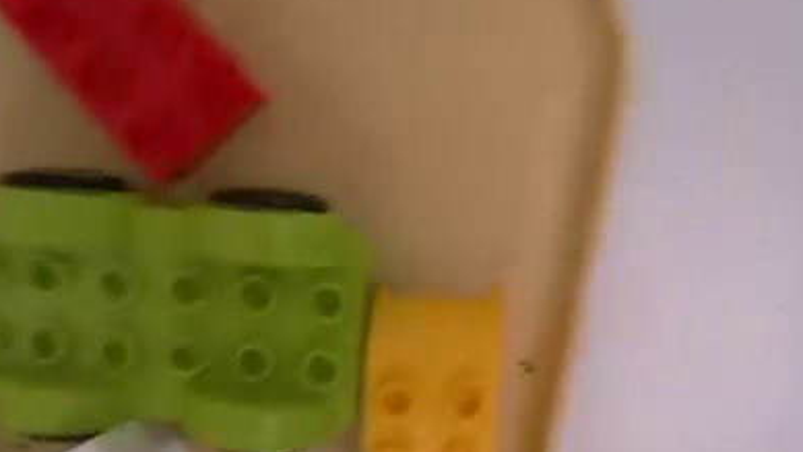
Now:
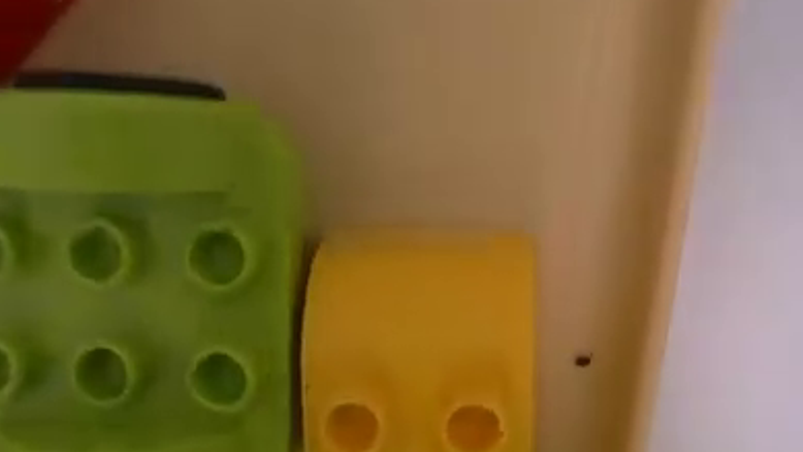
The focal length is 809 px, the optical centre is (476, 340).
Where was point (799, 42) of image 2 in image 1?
[664, 185]
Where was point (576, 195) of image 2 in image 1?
[528, 268]
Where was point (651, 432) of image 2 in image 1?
[567, 412]
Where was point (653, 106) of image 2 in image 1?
[576, 219]
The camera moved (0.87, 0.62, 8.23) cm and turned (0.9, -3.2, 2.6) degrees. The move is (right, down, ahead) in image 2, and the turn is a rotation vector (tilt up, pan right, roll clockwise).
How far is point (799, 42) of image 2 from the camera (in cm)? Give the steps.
In image 1: (664, 185)
Lens distortion: small
Without the rotation = (664, 185) rotated by (-0.9, 3.2, -2.6) degrees = (705, 187)
Shift in y = 187 - 42 = 145 px
Pixels from centre = 187 - 340 = -153 px
Depth = (focal length × move down - pixels from centre × move ahead) / shift = (809 × 0.62 - (-153) × 8.23) / 145 = (501.58 - (-1259.19)) / 145 = 1760.77 / 145 = 12.1 cm
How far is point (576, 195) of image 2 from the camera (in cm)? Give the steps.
In image 1: (528, 268)
Lens distortion: small
Without the rotation = (528, 268) rotated by (-0.9, 3.2, -2.6) degrees = (570, 277)
Shift in y = 277 - 195 = 82 px
Pixels from centre = 277 - 340 = -63 px
Depth = (focal length × move down - pixels from centre × move ahead) / shift = (809 × 0.62 - (-63) × 8.23) / 82 = (501.58 - (-518.49)) / 82 = 1020.07 / 82 = 12.4 cm
